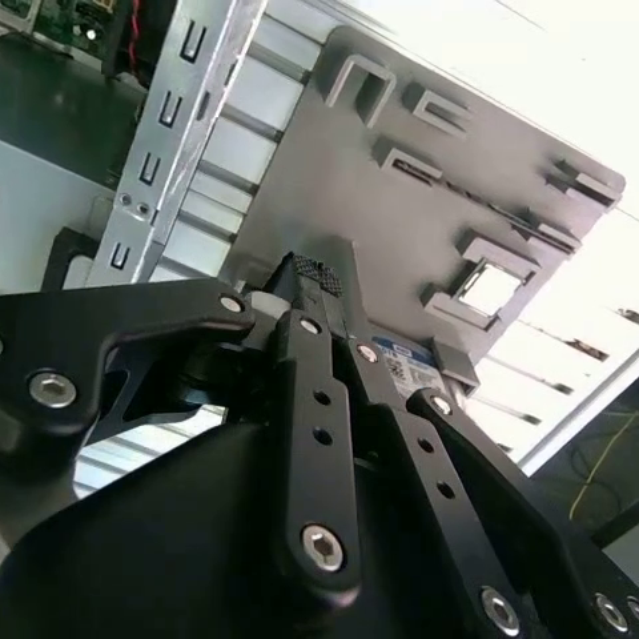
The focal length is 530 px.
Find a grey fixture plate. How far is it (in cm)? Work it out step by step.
Pixel: (332, 183)
Edges: (279, 147), (544, 280)
Size in the image = √((544 − 279)² + (280 − 147)²) = 297 px
True size ≈ 21.4 cm
Distance from the camera = focal length × true size ÷ size in the image = 530 × 21.4 ÷ 297 = 38.2 cm
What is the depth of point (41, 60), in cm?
28.6
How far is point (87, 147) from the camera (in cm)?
22.3
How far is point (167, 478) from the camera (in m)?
0.075
